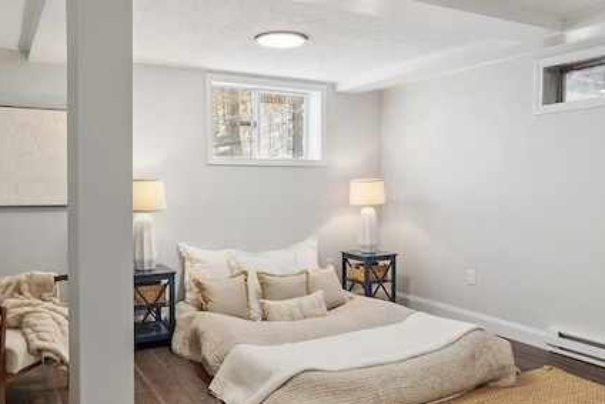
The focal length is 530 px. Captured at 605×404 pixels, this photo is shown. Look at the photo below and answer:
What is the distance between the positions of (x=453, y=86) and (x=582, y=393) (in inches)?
109

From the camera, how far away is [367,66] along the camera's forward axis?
4.88 metres

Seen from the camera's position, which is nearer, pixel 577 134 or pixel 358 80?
pixel 577 134

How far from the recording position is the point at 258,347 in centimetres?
336

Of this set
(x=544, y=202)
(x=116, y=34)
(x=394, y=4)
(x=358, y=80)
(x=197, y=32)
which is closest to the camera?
(x=116, y=34)

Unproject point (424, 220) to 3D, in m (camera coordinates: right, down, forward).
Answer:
(1.19, 0.17, 5.42)

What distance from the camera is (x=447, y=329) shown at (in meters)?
3.74

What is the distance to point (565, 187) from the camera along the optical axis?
4241mm

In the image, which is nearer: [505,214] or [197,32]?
[197,32]

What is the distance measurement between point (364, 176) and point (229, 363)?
10.1ft

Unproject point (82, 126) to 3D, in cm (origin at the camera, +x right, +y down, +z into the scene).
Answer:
(-80, -27, 184)

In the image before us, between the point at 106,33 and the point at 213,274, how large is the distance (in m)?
3.06

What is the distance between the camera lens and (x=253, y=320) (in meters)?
4.44

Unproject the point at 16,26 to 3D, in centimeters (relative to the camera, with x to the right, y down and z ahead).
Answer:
(-191, -117, 331)

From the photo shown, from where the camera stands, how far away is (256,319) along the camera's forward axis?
4.47 metres

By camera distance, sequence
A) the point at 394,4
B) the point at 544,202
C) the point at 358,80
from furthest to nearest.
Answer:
1. the point at 358,80
2. the point at 544,202
3. the point at 394,4

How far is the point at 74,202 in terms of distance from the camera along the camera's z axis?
1.89 metres

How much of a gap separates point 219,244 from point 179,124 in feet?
3.88

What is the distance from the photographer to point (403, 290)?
575 centimetres

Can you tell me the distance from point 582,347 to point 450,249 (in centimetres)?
135

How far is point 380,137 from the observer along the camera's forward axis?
5.95m

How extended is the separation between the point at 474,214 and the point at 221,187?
2295 mm
